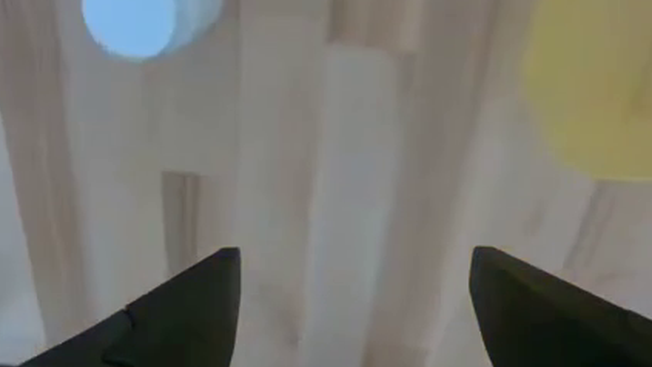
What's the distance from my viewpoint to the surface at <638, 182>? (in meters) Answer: About 0.280 m
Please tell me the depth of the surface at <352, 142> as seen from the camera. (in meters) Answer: About 0.277 m
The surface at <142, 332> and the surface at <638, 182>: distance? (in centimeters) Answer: About 29.2 cm
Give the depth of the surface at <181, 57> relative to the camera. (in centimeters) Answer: About 25.7 cm
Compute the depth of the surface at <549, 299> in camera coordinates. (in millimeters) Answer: About 80 mm
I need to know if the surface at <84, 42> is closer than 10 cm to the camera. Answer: Nope
